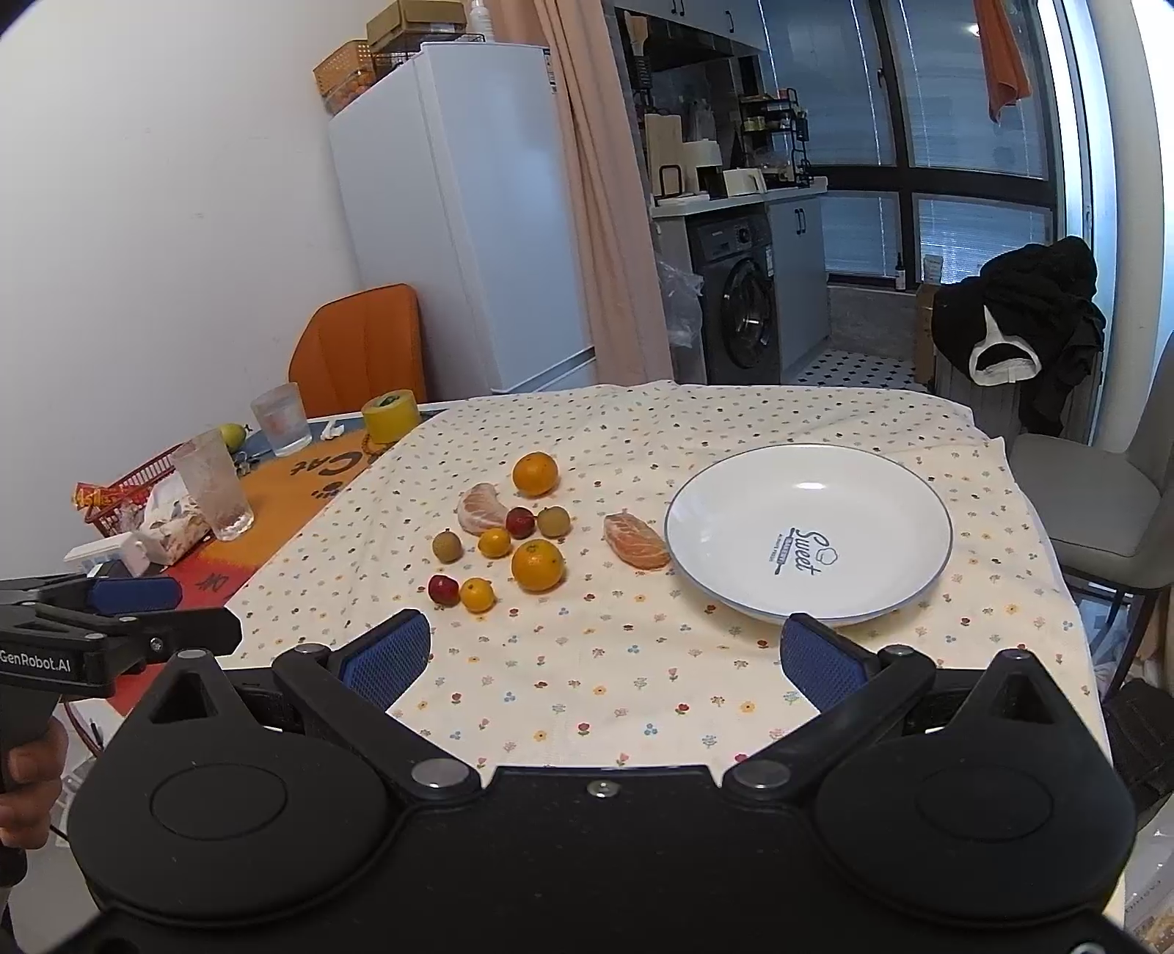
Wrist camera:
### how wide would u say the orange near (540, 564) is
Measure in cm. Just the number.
3.9

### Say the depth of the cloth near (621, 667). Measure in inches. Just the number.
12.8

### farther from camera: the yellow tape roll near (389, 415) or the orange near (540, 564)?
yellow tape roll

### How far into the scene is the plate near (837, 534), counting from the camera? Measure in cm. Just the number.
39.2

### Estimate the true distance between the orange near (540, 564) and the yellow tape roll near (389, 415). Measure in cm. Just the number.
43.6

